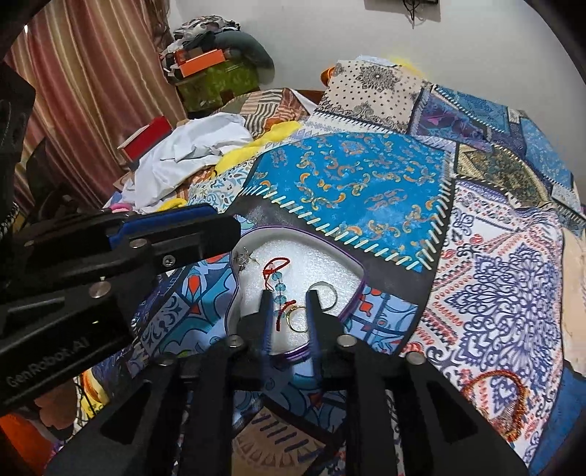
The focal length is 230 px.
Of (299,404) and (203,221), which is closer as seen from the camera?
(203,221)

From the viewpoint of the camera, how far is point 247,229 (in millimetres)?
211

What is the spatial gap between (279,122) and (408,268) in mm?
788

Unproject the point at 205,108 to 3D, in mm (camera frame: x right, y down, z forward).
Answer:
(-557, -926, 1307)

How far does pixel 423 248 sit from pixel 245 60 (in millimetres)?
1626

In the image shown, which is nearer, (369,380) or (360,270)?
(369,380)

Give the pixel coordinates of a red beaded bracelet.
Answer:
(501, 403)

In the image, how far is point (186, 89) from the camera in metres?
1.199

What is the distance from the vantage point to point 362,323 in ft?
0.501

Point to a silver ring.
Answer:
(323, 293)

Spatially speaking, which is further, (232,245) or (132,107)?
(132,107)

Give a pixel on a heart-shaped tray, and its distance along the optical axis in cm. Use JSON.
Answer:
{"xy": [325, 266], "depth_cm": 15.9}

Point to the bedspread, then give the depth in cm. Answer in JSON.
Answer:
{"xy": [351, 183], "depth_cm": 23.1}

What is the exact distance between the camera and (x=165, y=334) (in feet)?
0.545

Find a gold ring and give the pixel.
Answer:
(298, 319)

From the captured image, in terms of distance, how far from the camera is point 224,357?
0.215 ft

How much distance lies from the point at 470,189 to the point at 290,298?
0.227 meters

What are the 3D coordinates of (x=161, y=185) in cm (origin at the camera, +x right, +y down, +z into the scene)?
(-35.8, -16.3, 57.0)

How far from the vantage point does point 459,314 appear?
4.35 inches

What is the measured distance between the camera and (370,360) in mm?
65

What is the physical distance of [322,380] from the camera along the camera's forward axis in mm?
64

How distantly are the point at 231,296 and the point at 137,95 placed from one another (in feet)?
5.755
